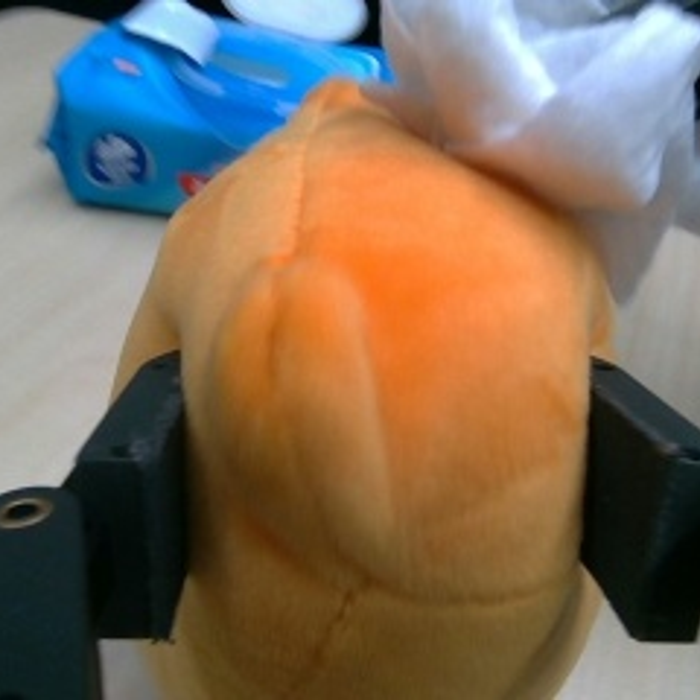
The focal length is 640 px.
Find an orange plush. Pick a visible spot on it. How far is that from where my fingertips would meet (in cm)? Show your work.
Where the fingertips would meet: at (371, 392), depth ≈ 11.4 cm
Orange plush: at (374, 298), depth ≈ 7.3 cm
Ahead = object depth - fingertip depth = 7.3 - 11.4 = -4.1 cm
Right of the fingertips ≈ -0.3 cm
Down from the fingertips ≈ -1.3 cm
Straight-line distance = √(ahead² + right² + down²) = √((-4.1)² + (-0.3)² + (-1.3)²) = 4.3 cm
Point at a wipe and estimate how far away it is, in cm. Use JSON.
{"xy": [543, 86], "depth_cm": 8.3}
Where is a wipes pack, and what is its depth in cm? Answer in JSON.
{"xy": [182, 80], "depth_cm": 30.9}
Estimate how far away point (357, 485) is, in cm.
7.1
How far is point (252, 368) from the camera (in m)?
0.073
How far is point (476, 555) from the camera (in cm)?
7.3
